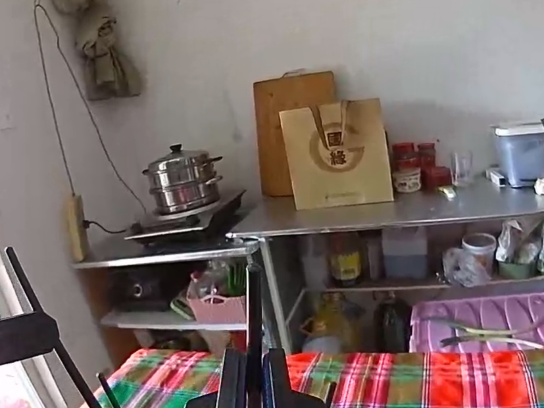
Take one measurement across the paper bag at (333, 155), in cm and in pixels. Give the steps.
Physical size: about 30.2 cm
Edge pixels: (288, 162), (386, 148)
Size in the image = sqrt((386 - 288)^2 + (162 - 148)^2) = 99 px
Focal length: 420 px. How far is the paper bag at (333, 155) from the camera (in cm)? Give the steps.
Depth = focal length * physical size / size in the image = 420 * 30.2 / 99 = 128.1 cm
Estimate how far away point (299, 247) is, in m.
1.485
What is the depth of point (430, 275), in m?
1.377
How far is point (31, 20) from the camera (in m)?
1.212
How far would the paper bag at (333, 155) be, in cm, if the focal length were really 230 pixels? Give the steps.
Depth = focal length * physical size / size in the image = 230 * 30.2 / 99 = 70.2 cm
